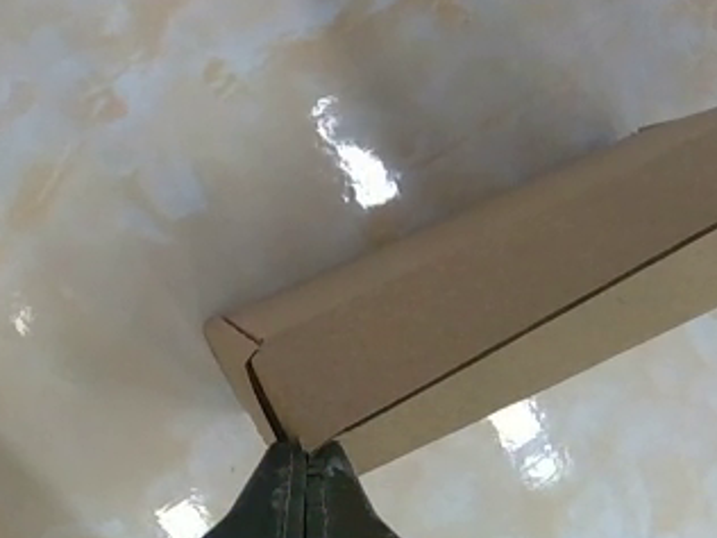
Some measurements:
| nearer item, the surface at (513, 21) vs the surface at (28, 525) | the surface at (28, 525) |
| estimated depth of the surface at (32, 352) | 21.1 cm |
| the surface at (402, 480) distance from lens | 24.0 cm |
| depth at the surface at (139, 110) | 21.9 cm |
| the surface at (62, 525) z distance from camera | 21.3 cm |
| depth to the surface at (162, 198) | 22.1 cm |
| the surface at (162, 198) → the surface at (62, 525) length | 8.6 cm |
